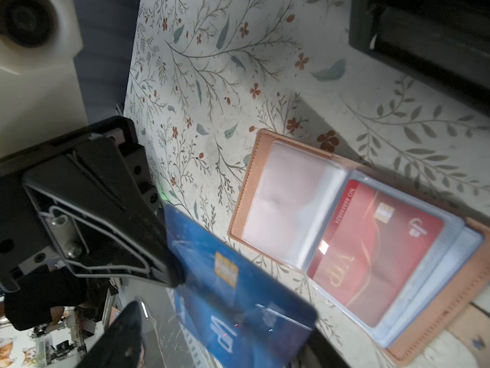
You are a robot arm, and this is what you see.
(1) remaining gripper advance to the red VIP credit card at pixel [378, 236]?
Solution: approx. 0.064 m
